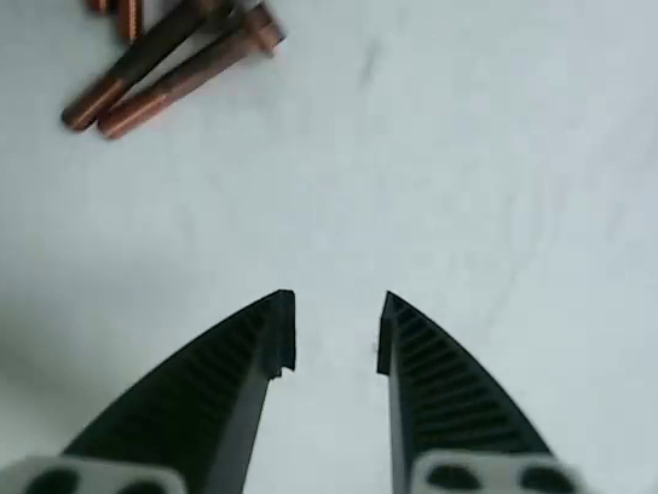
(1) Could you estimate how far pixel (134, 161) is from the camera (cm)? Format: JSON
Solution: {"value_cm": 20.1}
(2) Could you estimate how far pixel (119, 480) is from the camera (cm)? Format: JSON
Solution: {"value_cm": 7.4}
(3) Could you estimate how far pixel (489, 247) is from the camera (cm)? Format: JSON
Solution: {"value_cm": 21.7}
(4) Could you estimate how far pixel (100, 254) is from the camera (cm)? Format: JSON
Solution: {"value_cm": 21.0}
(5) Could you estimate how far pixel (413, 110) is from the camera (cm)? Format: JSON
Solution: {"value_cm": 20.2}
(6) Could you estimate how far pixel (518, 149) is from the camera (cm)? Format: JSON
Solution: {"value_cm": 20.8}
